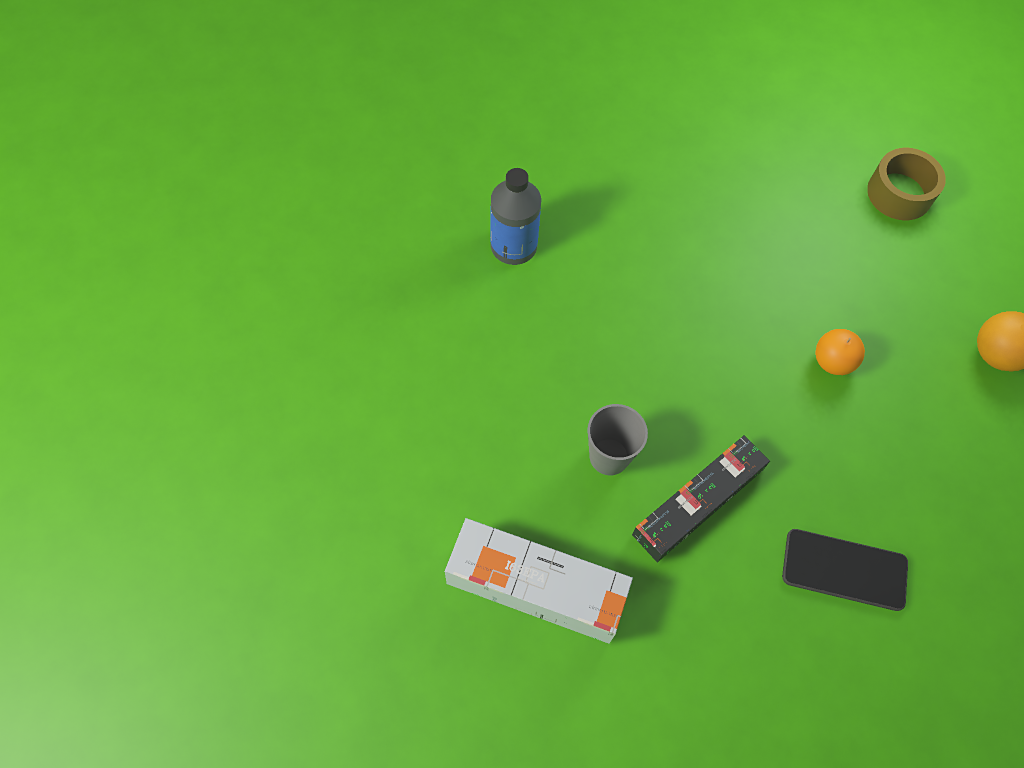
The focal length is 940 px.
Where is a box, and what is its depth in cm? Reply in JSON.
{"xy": [538, 580], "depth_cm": 110.5}
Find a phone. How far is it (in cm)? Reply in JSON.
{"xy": [845, 569], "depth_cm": 117.8}
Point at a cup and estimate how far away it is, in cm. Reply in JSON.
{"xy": [615, 438], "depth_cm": 124.5}
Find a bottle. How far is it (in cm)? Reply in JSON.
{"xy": [515, 218], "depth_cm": 126.4}
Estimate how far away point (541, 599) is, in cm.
109.6
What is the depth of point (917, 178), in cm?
144.1
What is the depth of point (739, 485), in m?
1.191
